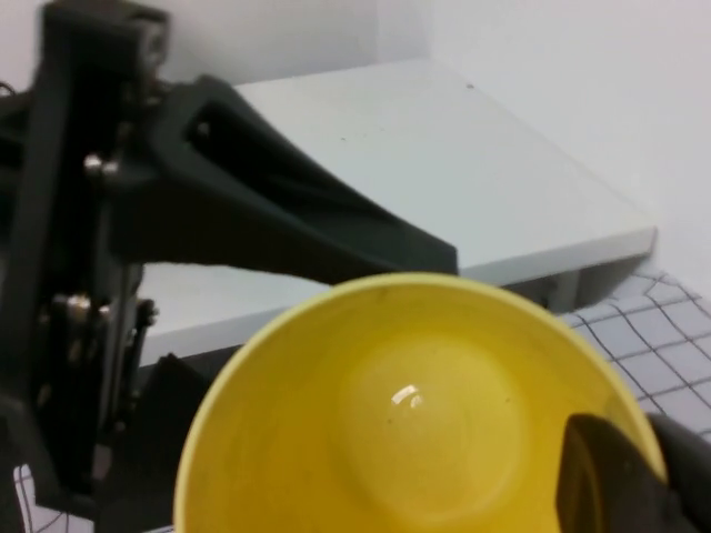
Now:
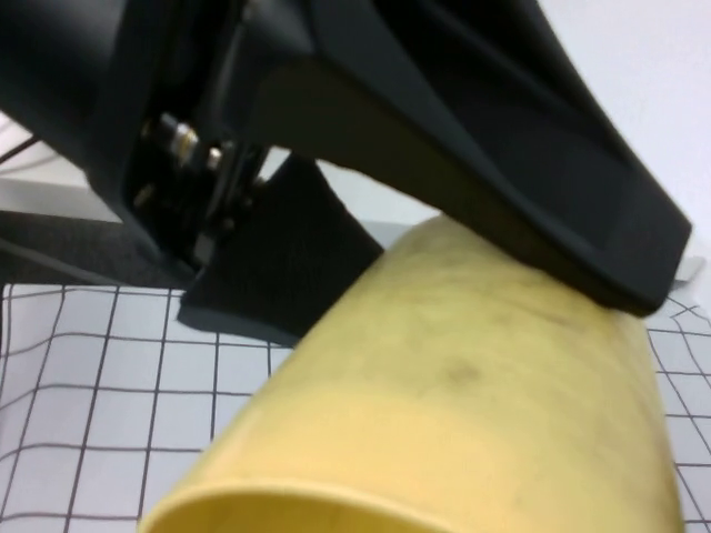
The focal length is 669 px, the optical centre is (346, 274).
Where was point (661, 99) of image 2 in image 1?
[572, 93]
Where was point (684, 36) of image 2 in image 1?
[572, 30]
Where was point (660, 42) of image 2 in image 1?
[554, 42]
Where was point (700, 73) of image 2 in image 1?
[597, 60]
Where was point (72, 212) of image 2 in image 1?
hidden
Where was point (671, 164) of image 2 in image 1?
[602, 149]
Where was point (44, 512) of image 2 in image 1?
out of view
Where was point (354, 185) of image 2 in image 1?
hidden
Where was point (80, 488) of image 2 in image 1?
out of view
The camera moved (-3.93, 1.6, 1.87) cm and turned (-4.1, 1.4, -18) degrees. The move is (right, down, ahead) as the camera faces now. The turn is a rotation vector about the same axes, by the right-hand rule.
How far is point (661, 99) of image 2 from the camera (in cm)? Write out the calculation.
Same point in image 1: (572, 93)
Lens distortion: small
Without the rotation = (572, 93) rotated by (4.1, -1.4, 18) degrees = (611, 121)
Parallax in x = 611 - 661 = -50 px
Pixels from centre = 611 - 346 = 265 px
Depth = (focal length × move right - pixels from centre × move ahead) / parallax = (669 × (-3.93) - 265 × 1.87) / (-50) = (-2629.17 - 495.55) / (-50) = -3124.72 / (-50) = 62.5 cm
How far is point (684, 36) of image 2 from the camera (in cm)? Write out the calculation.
Same point in image 1: (572, 30)
Lens distortion: small
Without the rotation = (572, 30) rotated by (4.1, -1.4, 18) degrees = (632, 59)
Parallax in x = 632 - 684 = -52 px
Pixels from centre = 632 - 346 = 286 px
Depth = (focal length × move right - pixels from centre × move ahead) / parallax = (669 × (-3.93) - 286 × 1.87) / (-52) = (-2629.17 - 534.82) / (-52) = -3163.99 / (-52) = 60.8 cm
